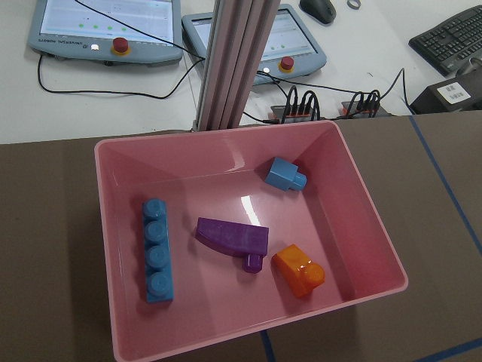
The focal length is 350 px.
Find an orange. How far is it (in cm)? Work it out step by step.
Location: (299, 271)
Opposite edges: (286, 247), (313, 289)
Apparent size = √((313 − 286)² + (289 − 247)²) = 50 px
Physical size ≈ 6.4 cm
Distance from the camera = focal length × physical size ÷ apparent size = 350 × 6.4 ÷ 50 = 44.8 cm
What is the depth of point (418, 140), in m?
0.67
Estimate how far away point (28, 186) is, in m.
0.47
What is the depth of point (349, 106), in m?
0.72
